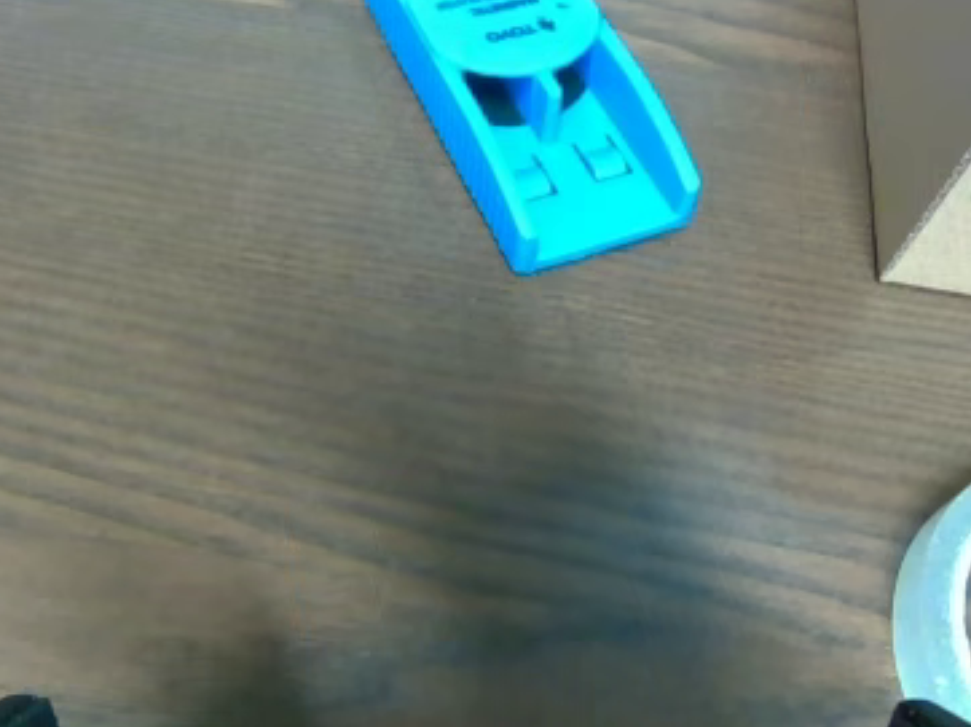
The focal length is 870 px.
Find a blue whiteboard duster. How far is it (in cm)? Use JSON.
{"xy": [553, 127], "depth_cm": 23.5}
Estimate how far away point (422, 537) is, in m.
0.190
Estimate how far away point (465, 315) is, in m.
0.218
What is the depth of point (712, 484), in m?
0.199
